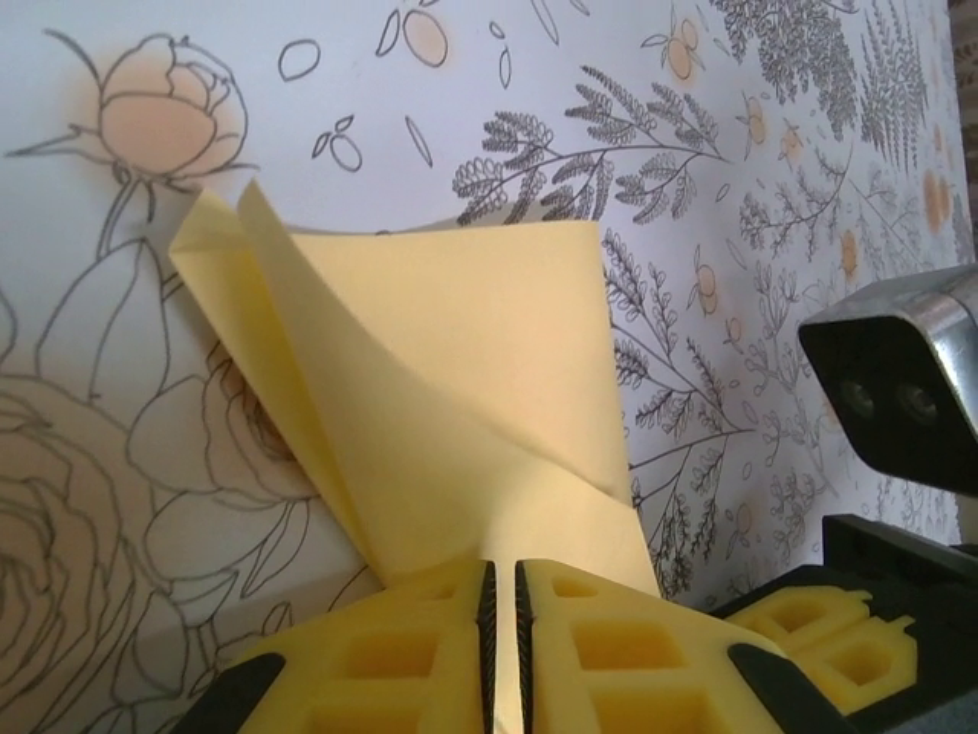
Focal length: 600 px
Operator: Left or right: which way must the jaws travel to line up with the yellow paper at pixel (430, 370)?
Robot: Left.
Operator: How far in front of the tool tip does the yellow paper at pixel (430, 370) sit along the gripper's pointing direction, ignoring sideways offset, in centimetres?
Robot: Around 1.7 centimetres.
